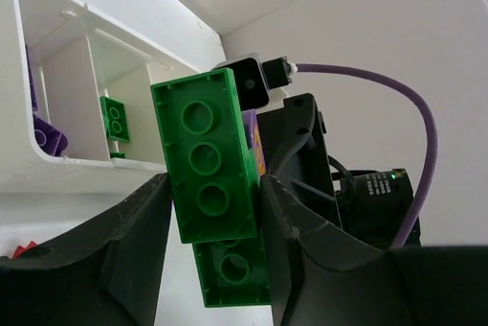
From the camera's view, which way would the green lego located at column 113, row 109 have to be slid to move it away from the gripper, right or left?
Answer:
left
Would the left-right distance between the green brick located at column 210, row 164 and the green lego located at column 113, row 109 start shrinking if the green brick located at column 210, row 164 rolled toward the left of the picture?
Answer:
yes
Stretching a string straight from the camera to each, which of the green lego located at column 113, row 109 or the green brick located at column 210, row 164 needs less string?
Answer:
the green brick
